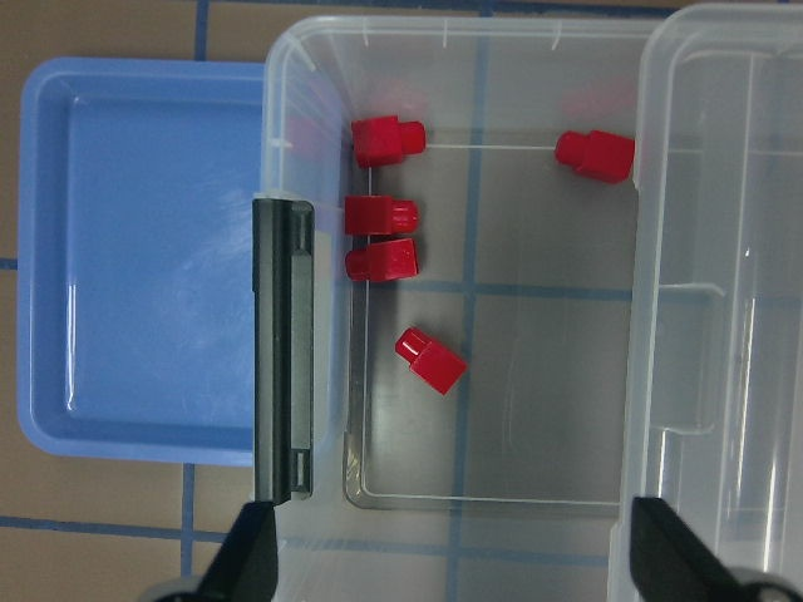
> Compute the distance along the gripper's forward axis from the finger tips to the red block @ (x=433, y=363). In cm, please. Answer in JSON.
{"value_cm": 30.3}
